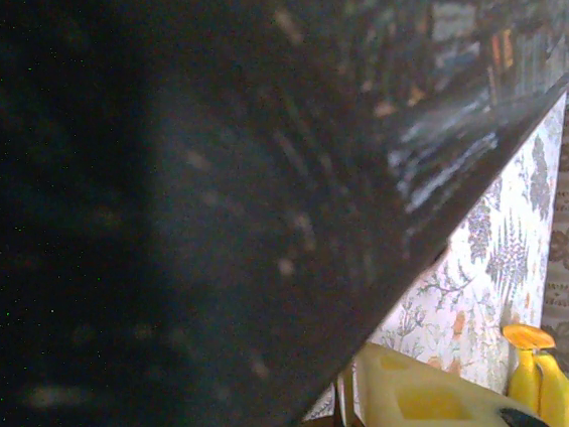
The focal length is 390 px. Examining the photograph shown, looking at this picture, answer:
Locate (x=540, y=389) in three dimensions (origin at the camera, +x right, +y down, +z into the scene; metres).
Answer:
(0.248, 0.170, 0.367)

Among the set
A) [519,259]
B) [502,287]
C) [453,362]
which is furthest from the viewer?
[519,259]

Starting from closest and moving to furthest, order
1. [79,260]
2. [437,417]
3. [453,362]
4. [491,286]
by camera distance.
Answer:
[79,260], [437,417], [453,362], [491,286]

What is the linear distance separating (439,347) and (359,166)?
0.257 metres

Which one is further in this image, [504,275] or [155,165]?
[504,275]

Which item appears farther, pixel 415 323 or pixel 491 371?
pixel 491 371

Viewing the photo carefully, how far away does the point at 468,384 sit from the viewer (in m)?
0.069

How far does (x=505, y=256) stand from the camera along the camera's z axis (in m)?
0.364

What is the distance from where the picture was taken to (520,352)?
1.236ft

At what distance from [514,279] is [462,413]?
0.392 meters

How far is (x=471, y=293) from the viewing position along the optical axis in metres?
0.298

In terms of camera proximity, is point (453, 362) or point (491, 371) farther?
point (491, 371)

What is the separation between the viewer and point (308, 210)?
37 millimetres

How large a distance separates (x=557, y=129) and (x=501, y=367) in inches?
13.80

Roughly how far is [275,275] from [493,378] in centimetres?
40.4

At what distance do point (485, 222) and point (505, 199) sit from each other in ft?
0.192

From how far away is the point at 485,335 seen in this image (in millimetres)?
332

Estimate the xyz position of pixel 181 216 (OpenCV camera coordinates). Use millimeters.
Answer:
(-8, 0, 32)

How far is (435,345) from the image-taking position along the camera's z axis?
251mm

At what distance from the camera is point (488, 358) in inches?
13.38

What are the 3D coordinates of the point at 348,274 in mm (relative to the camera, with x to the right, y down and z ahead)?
(7, 6, 39)

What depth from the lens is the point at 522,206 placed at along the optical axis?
1.324ft
